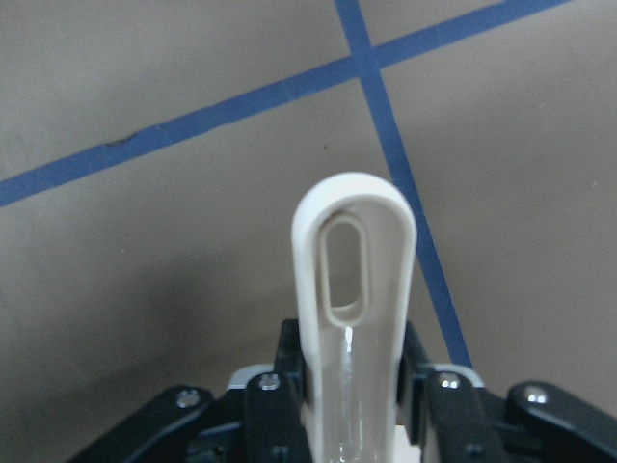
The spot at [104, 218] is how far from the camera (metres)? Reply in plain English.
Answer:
The picture puts the spot at [104, 218] at a depth of 0.198 m.
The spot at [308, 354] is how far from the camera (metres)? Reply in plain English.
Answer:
Along the camera's viewing axis, the spot at [308, 354] is 0.132 m out.
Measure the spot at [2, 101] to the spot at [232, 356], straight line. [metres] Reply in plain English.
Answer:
The spot at [2, 101] and the spot at [232, 356] sit about 0.148 m from each other.
